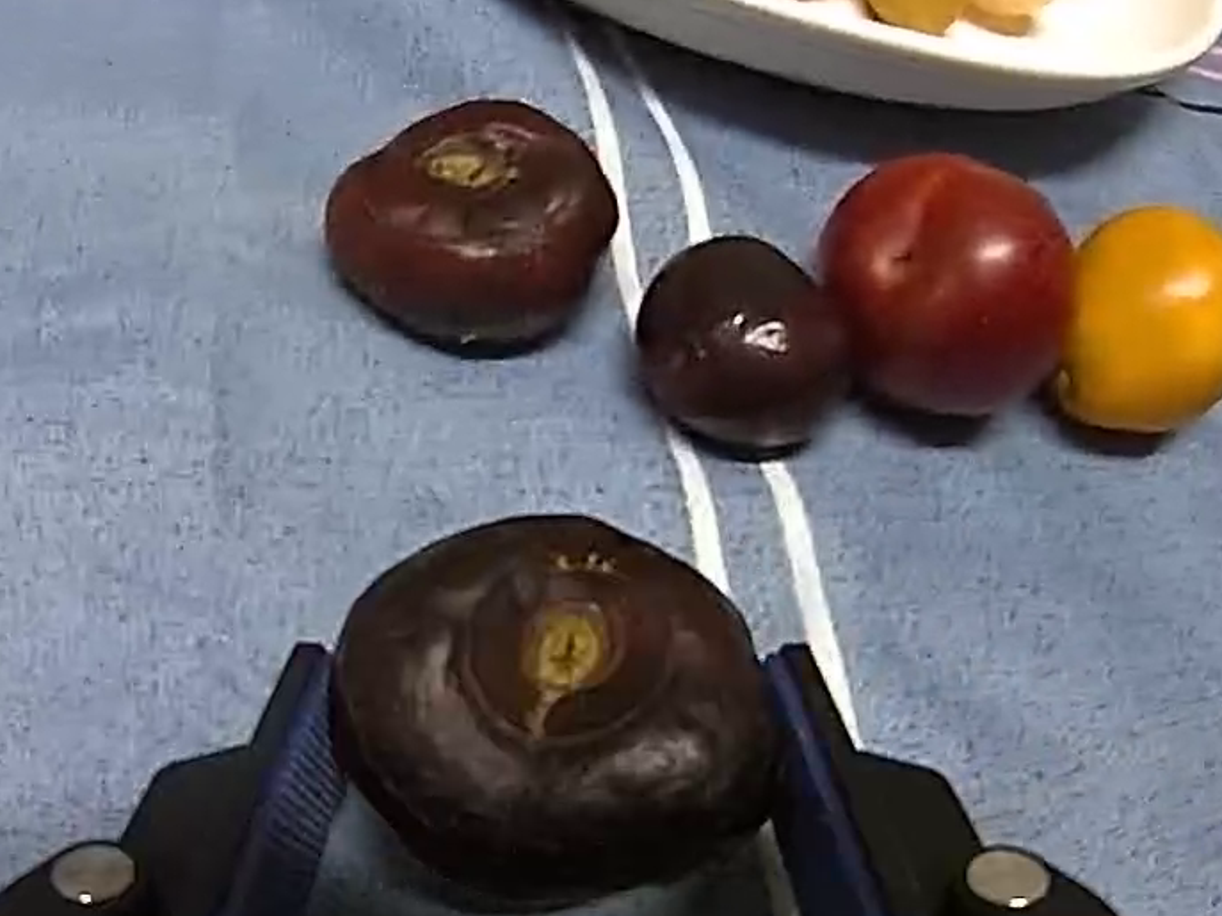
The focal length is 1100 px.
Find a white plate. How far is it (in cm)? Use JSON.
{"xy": [1153, 11], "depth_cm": 24.2}
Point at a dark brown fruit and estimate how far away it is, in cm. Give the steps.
Location: (739, 340)
Opposite edges: (661, 269), (818, 426)
Size in pixels = sqrt((818 - 661)^2 + (426 - 269)^2) = 222 px
Actual size: about 3.1 cm
Depth = focal length * actual size / size in pixels = 1100 * 3.1 / 222 = 15.4 cm
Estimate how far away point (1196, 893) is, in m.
0.124
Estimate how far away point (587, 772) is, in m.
0.101
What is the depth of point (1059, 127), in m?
0.228
